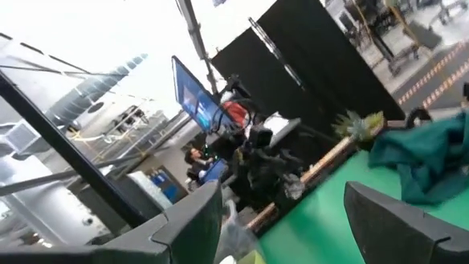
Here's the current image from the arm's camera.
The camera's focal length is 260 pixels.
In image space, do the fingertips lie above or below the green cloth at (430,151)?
Below.
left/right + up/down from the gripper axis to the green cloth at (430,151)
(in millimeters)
Right by 277 millimetres and down by 106 millimetres.
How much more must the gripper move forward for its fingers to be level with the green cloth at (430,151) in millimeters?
311 millimetres.
